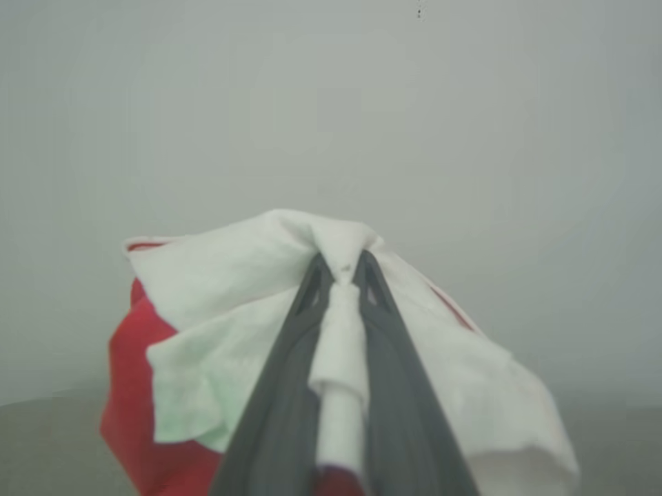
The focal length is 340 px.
the surface at <529, 235> range from camera:
519mm.
the surface at <508, 102> camera depth:
461mm.
front-most of the surface at <16, 377>, the surface at <639, 182>:
The surface at <639, 182>.
the surface at <603, 315> to the surface at <614, 138> depth separation:
90mm.
distance camera to the surface at <188, 102>:
462mm.
